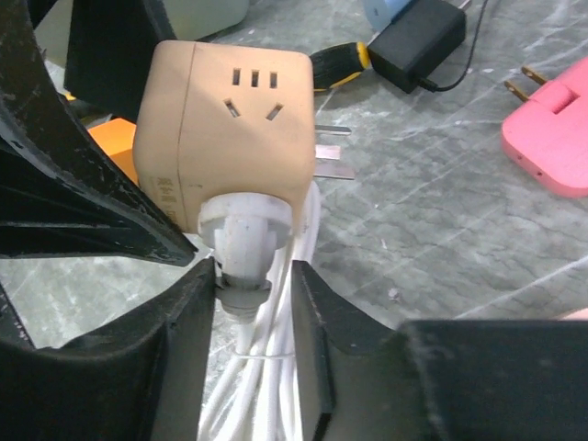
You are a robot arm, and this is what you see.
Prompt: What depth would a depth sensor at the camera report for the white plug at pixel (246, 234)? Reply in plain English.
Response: Measured from the camera, the white plug at pixel (246, 234) is 0.125 m away.

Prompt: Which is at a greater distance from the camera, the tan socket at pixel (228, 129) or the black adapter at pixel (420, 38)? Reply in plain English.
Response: Of the two, the tan socket at pixel (228, 129) and the black adapter at pixel (420, 38), the farther is the black adapter.

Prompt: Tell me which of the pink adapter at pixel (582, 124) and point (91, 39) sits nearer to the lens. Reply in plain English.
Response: The nearer to the camera, of the pink adapter at pixel (582, 124) and point (91, 39), is point (91, 39).

